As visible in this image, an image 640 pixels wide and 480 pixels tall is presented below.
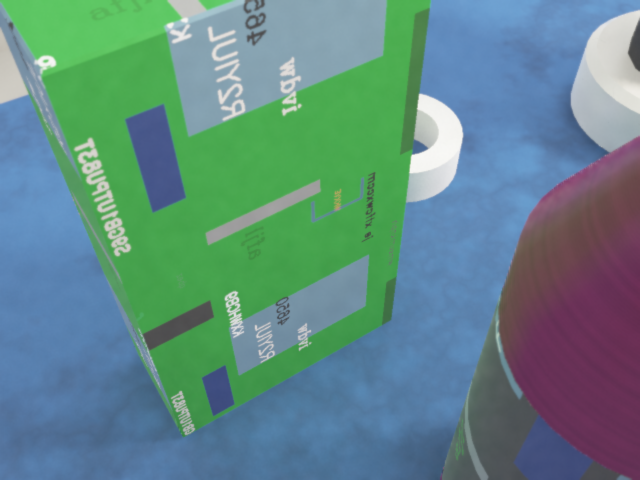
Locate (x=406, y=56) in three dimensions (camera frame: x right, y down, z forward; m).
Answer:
(0.022, -0.046, 0.182)

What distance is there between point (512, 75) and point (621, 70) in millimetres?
64

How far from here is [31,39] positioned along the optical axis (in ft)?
0.446

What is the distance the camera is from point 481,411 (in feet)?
0.555

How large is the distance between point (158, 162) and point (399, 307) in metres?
0.153

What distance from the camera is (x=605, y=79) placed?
1.061 feet

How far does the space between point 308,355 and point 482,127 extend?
0.509ft

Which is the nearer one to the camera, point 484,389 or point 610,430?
point 610,430

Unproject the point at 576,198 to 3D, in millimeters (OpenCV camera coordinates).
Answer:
(46, -7, 129)

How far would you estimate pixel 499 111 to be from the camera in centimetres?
36.0

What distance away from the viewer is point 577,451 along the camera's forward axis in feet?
0.443

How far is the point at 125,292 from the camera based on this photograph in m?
0.185

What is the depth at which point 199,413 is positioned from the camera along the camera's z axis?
25.0cm

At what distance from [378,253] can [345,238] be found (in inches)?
0.87

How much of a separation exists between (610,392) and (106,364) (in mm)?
204

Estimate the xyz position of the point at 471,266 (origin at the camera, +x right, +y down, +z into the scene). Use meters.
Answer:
(0.063, 0.011, 0.302)

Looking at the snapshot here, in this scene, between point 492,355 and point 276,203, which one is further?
point 276,203

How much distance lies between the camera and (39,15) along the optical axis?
140 millimetres

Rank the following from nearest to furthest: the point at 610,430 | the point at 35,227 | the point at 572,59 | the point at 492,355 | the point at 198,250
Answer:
1. the point at 610,430
2. the point at 492,355
3. the point at 198,250
4. the point at 35,227
5. the point at 572,59

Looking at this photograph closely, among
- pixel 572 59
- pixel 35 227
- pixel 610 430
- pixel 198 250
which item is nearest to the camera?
pixel 610 430

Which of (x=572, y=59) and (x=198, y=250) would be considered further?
(x=572, y=59)

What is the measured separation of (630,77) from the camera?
1.055 feet

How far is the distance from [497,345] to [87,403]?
0.561 feet
